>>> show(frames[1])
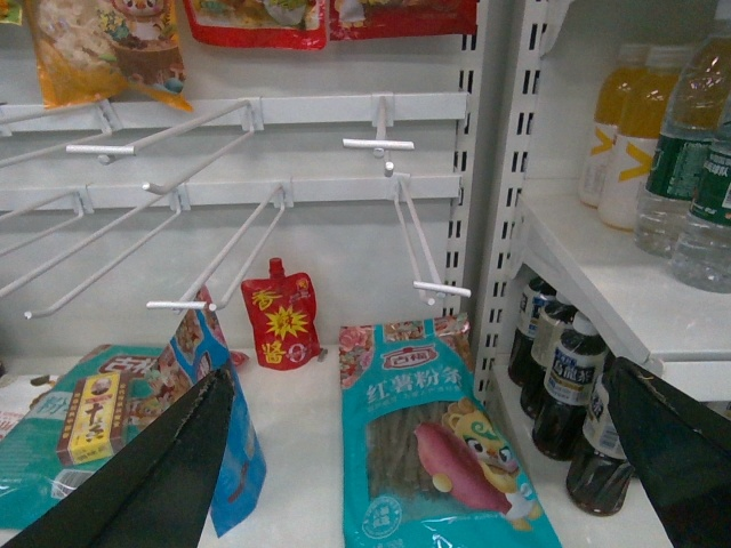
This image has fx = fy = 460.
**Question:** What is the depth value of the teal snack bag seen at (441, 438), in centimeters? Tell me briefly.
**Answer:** 49.7 centimeters, roughly.

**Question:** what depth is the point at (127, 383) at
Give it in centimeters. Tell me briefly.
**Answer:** 56.7 centimeters or so.

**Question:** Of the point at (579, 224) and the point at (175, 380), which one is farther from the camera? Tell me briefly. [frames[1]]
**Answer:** Looks like the point at (579, 224).

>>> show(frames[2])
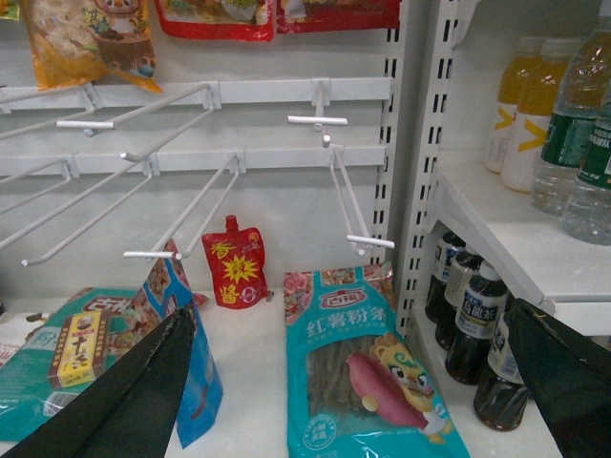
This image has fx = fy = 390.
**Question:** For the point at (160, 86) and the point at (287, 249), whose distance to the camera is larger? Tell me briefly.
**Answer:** It's the point at (287, 249).

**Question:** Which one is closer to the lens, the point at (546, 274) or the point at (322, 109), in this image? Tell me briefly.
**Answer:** The point at (546, 274) sits closer.

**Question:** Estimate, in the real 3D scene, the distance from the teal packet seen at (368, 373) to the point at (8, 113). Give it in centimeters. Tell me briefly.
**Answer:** I get 60.6 centimeters.

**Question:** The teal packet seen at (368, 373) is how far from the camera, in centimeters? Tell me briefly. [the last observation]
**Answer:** The depth is 48.7 centimeters.

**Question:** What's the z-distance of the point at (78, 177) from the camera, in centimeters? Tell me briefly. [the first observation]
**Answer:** 57.1 centimeters, roughly.

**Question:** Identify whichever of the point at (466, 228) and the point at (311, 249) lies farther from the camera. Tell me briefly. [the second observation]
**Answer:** The point at (311, 249).

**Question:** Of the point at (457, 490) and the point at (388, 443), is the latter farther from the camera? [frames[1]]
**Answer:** yep

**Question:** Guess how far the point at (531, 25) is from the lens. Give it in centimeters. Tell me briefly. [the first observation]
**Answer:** I'd estimate 52.0 centimeters.

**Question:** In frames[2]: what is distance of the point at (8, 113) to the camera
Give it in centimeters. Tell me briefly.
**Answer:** It's roughly 53.2 centimeters from the lens.

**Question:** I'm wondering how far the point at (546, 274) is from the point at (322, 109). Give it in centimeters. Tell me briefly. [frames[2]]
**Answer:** Close to 34.8 centimeters.

